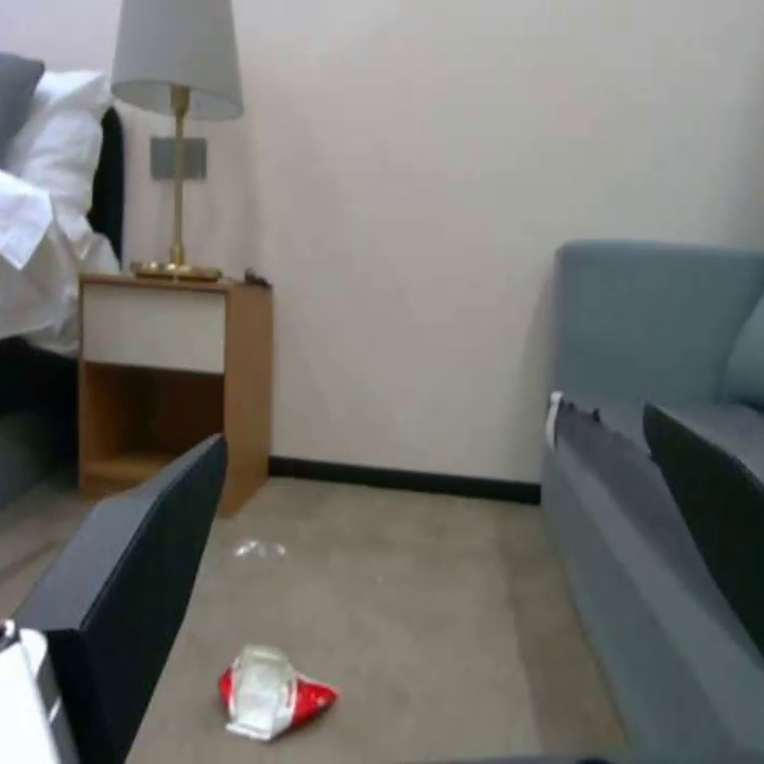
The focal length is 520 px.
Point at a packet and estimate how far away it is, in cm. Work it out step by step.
Pixel: (274, 692)
Opposite edges: (225, 670), (301, 724)
Size in pixels = √((301 - 225)² + (724 - 670)²) = 93 px
Physical size ≈ 12.0 cm
Distance from the camera = focal length · physical size / size in pixels = 520 · 12.0 / 93 = 67.1 cm
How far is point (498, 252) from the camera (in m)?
1.48
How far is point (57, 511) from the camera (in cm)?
122.3
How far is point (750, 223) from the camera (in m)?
1.41
